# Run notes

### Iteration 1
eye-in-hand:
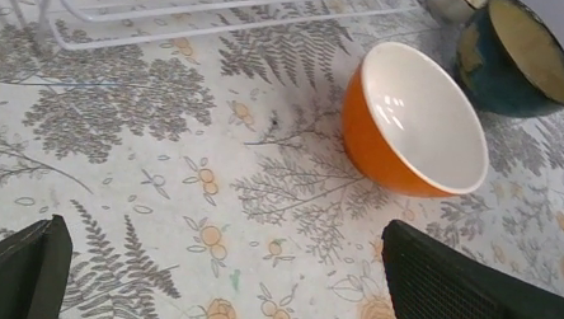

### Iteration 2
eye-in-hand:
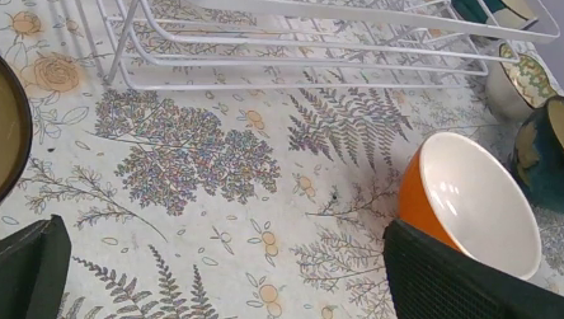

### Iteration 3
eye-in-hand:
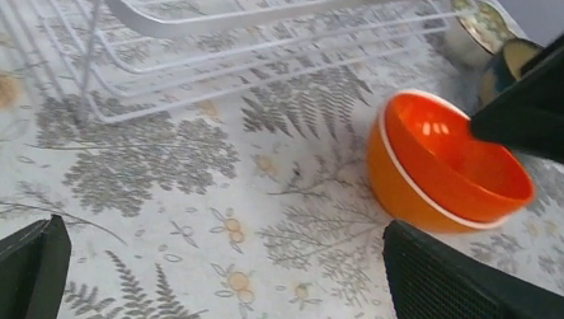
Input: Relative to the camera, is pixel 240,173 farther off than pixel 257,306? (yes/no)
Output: Yes.
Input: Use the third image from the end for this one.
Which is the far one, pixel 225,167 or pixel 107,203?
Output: pixel 225,167
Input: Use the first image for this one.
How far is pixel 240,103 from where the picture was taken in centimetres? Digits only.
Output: 36.0
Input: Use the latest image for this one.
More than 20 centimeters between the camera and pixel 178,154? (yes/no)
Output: Yes.
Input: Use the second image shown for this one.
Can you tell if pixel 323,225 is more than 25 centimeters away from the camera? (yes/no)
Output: Yes.
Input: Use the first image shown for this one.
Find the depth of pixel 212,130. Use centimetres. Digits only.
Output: 33.5
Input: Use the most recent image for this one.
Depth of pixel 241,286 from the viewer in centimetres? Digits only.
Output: 31.8
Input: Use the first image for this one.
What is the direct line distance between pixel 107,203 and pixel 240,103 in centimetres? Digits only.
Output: 12.3
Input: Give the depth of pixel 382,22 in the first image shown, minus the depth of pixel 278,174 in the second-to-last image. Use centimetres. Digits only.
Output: 13.9
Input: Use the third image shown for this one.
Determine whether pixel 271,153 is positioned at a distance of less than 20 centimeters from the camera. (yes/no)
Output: No.
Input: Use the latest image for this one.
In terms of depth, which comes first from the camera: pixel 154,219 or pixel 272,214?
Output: pixel 154,219
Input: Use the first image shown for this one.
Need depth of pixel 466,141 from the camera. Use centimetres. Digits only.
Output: 41.1
